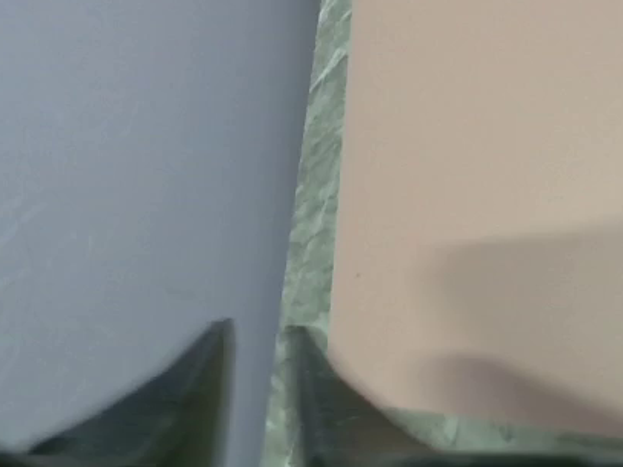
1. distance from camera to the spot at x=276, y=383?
I'd estimate 28.3 centimeters.
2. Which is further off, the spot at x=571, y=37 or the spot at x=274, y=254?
The spot at x=274, y=254 is deeper.
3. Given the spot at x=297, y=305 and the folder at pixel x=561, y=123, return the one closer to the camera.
The folder at pixel x=561, y=123 is closest.
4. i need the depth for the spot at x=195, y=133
Roughly 31.6 centimeters.
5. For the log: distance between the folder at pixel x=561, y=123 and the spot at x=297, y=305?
Just about 14.4 centimeters.
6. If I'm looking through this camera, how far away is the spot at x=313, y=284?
About 27.5 centimeters from the camera.
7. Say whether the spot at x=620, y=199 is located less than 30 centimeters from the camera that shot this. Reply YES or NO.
YES
